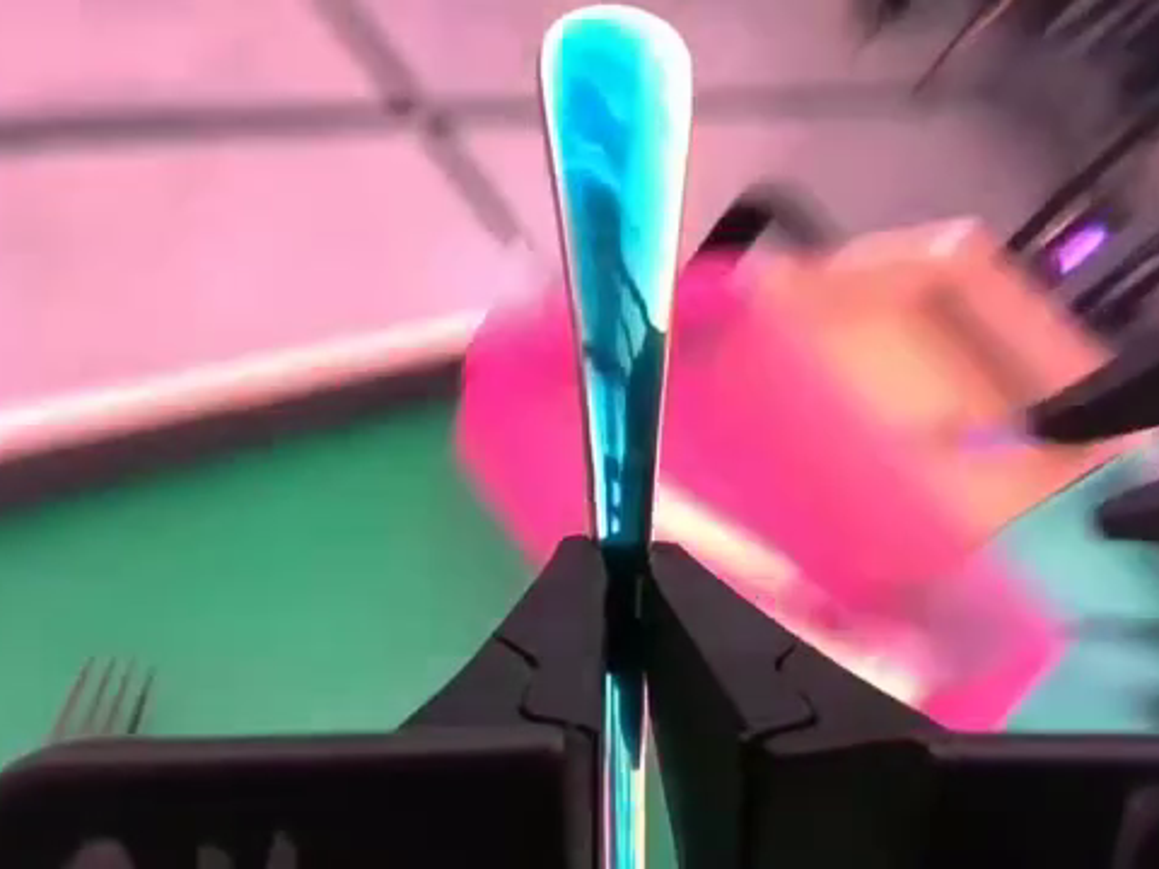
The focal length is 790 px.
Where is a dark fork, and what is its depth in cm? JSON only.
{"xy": [100, 715], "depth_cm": 24.7}
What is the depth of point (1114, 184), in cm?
214.0
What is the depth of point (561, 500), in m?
0.326
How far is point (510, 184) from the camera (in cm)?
199.3
